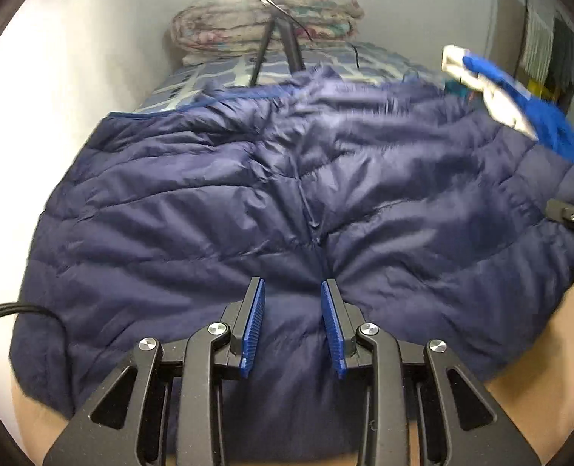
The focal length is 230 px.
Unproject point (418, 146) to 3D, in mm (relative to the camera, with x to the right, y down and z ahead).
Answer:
(121, -78, 180)

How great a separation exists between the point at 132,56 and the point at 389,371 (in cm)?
78.3

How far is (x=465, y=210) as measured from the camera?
0.449 feet

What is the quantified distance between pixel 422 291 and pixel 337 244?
0.191 feet

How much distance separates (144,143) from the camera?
209 millimetres

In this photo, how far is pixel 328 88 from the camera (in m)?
0.244

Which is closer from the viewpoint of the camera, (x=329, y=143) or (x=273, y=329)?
(x=273, y=329)

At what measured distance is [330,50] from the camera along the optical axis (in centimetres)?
66.5

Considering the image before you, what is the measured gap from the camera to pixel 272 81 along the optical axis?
1.297ft

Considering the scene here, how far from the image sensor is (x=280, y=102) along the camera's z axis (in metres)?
0.244

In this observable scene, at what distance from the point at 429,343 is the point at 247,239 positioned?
0.372 feet

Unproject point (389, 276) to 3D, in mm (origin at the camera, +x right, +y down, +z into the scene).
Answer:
(58, 25, 123)

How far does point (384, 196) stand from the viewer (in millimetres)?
155

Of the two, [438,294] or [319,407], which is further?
[438,294]

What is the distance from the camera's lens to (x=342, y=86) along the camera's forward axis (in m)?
0.247

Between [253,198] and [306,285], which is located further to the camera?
[253,198]

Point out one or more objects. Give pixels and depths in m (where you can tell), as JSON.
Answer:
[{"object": "navy quilted puffer jacket", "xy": [222, 199], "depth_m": 0.162}, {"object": "patterned sheet", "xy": [215, 79]}]

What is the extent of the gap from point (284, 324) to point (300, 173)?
0.113 m
